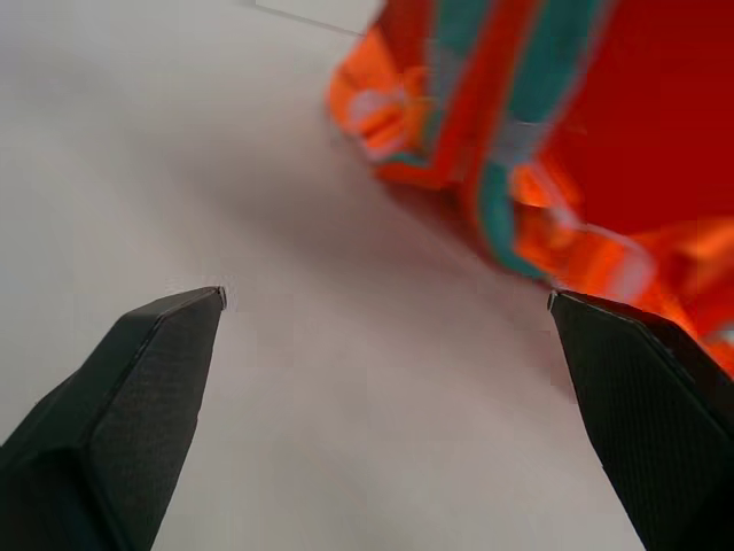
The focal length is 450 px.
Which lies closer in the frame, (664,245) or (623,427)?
(623,427)

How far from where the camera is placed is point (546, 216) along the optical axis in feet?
0.698

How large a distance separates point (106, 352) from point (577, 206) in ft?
0.692

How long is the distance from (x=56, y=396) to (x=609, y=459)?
0.282 ft

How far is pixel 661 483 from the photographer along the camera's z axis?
64mm

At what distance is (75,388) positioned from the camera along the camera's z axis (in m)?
0.060

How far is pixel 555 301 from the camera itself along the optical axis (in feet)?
0.330

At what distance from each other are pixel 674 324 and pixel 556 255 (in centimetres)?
16.0

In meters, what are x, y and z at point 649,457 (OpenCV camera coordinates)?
(0.043, 0.027, 0.067)

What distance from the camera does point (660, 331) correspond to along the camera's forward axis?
0.069m

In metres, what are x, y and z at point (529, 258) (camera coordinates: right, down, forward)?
(0.084, -0.008, 0.225)

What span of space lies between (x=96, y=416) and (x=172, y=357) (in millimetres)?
19

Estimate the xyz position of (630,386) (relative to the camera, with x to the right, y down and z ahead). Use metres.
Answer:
(0.043, 0.018, 0.071)

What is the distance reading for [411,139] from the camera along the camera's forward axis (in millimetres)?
230

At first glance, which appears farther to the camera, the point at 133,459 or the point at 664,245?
the point at 664,245

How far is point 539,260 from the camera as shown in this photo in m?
0.226

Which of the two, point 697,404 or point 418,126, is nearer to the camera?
point 697,404

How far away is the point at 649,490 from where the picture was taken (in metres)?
0.066

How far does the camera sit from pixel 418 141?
0.735ft
